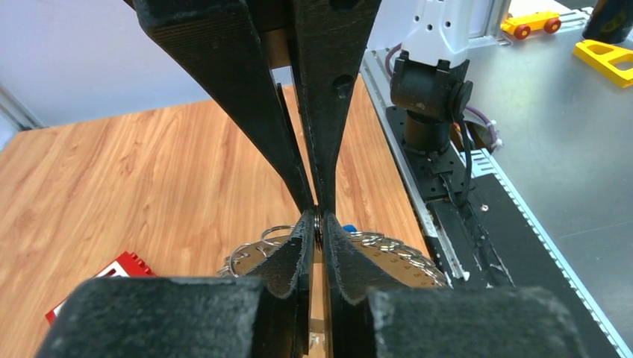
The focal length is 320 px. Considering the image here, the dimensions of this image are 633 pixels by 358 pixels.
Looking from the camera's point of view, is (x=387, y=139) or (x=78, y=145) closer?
(x=387, y=139)

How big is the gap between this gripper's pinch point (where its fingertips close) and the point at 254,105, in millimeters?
68

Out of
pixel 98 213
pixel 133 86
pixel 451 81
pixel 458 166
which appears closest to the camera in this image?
pixel 451 81

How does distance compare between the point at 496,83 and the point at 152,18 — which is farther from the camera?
the point at 496,83

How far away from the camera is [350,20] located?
80 millimetres

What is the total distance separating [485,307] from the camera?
0.033 metres

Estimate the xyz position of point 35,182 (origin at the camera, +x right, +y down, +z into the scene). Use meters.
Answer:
(-0.484, 0.001, 0.538)

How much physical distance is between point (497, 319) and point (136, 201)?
0.536 metres

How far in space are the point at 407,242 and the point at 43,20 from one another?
72.2 cm

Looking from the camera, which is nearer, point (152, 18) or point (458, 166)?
point (152, 18)

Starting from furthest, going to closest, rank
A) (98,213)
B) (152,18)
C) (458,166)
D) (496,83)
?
(496,83), (98,213), (458,166), (152,18)

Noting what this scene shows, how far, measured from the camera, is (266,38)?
0.095 metres

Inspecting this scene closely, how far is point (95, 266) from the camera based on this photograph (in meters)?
0.413

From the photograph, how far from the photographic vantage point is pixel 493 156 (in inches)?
17.89

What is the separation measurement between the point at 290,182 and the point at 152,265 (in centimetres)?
35.3

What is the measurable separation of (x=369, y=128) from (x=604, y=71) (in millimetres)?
413

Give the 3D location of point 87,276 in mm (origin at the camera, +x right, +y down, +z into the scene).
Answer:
(-297, 120, 404)

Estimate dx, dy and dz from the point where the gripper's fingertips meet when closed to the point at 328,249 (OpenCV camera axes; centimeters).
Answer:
(0.3, 0.4, -4.8)

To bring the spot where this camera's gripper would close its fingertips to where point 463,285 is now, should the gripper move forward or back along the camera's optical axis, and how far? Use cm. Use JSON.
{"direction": "forward", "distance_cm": 19.1}

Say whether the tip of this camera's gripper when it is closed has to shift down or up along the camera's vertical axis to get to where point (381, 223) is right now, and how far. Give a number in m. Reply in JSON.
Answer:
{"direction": "down", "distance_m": 0.034}

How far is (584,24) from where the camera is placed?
65.2 cm

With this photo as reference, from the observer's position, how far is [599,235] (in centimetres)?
35.8

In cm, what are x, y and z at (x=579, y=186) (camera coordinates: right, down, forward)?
(32.5, 0.6, 40.3)

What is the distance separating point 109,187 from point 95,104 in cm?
30.3

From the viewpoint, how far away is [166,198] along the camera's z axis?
477mm

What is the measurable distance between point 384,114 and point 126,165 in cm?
44.3

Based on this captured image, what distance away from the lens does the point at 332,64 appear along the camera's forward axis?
93 mm
